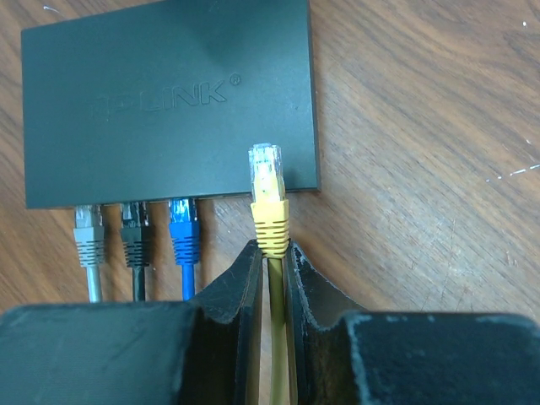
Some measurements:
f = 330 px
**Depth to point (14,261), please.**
21.0 cm.

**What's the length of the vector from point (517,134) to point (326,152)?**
8.8 cm.

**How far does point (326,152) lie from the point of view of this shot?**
17.0 cm.

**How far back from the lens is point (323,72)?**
17.1 cm.

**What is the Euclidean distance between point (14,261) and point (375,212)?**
22.4 cm.

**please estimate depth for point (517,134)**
15.2 cm.

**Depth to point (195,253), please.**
17.2 cm.

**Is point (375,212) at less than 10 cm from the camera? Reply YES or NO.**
NO.

